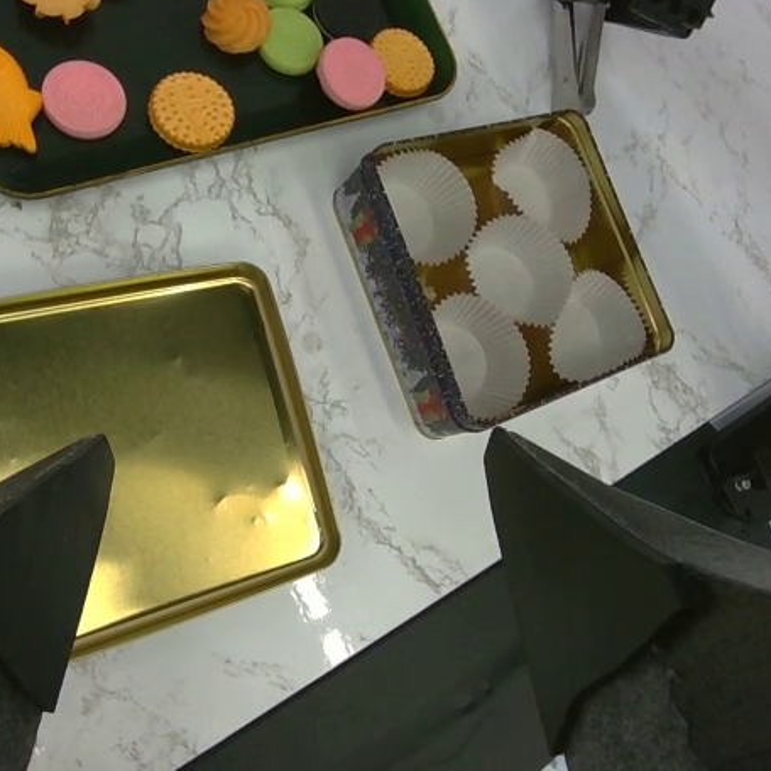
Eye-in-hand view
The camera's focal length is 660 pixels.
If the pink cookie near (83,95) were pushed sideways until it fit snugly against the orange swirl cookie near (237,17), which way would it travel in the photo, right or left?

right

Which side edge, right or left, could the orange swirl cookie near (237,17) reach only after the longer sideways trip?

right

